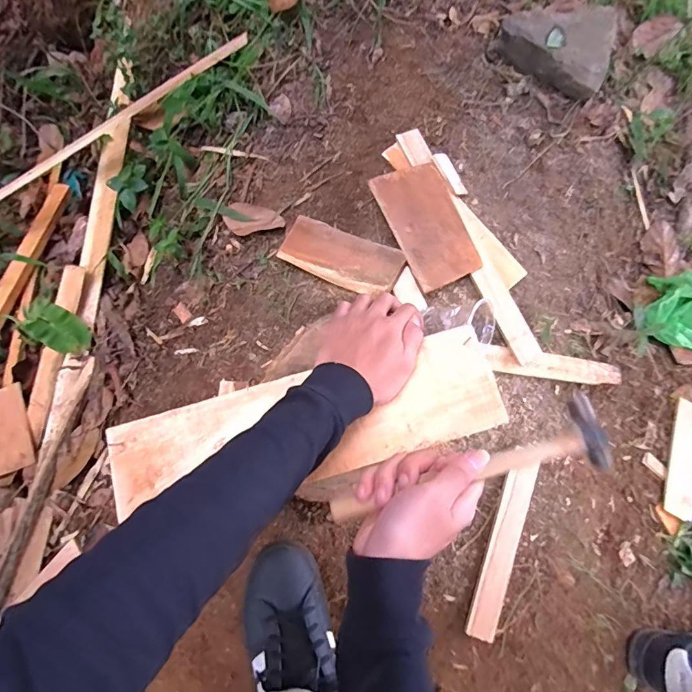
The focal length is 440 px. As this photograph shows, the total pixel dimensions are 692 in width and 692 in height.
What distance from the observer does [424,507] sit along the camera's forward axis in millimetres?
313

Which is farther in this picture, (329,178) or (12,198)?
(12,198)

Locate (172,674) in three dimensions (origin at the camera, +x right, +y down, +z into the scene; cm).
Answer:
(-21.4, 40.5, 54.0)

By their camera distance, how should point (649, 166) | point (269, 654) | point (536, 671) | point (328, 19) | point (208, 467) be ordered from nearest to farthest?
point (208, 467) < point (269, 654) < point (536, 671) < point (328, 19) < point (649, 166)

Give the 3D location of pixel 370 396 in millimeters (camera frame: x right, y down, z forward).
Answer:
(23, 47, 408)

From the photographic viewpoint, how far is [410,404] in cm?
44.0

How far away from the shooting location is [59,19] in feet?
3.33

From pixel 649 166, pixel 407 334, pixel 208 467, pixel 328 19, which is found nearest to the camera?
pixel 208 467

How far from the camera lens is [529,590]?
22.82 inches

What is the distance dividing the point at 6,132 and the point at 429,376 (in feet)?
4.10

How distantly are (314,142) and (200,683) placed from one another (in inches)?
30.93

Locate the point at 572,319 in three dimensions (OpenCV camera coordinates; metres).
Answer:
(0.368, -0.044, 0.710)

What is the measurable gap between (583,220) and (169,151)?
0.72 metres

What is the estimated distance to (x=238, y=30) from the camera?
2.404 ft

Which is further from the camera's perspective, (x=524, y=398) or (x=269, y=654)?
(x=524, y=398)

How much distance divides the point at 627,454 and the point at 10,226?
1334 mm

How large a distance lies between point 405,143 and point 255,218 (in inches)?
10.36

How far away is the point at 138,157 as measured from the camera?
2.736ft

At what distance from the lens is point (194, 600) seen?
266 millimetres

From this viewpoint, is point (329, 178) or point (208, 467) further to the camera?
point (329, 178)

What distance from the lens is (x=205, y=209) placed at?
29.53 inches

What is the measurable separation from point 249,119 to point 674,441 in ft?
3.02

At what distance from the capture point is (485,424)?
0.43m
